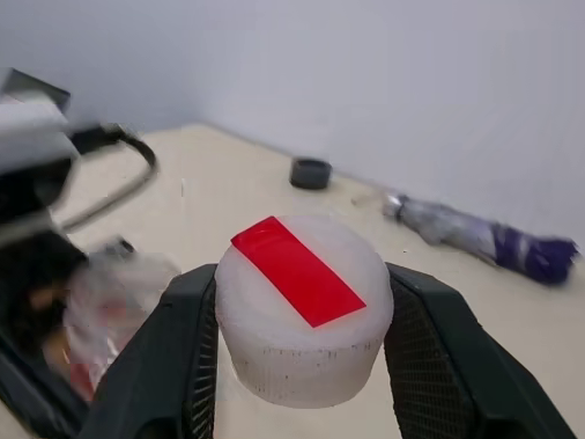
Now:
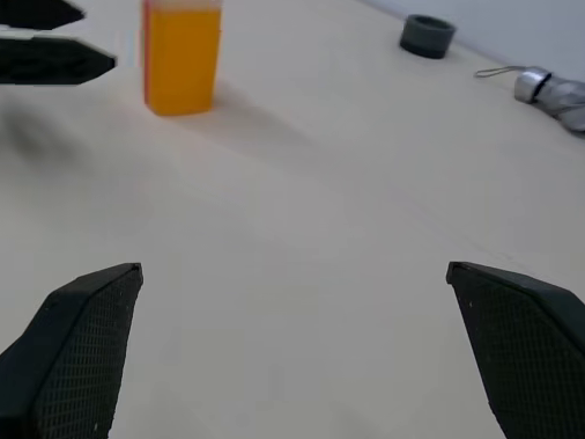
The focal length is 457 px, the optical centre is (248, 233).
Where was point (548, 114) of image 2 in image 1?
[410, 228]
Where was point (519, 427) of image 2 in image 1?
on the gripper
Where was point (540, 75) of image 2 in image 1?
[398, 200]
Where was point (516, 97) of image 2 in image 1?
[385, 217]
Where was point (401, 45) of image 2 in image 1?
[291, 182]
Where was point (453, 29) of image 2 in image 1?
[329, 167]
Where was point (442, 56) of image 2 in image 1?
[325, 187]
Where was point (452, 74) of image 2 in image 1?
[335, 202]
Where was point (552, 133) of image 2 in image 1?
[413, 246]
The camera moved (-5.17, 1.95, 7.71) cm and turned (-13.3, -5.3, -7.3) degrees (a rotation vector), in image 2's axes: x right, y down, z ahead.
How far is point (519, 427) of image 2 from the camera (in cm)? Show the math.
Match in image 1: it moves with the camera, so can't triangulate
Depth ≈ 7.6 cm
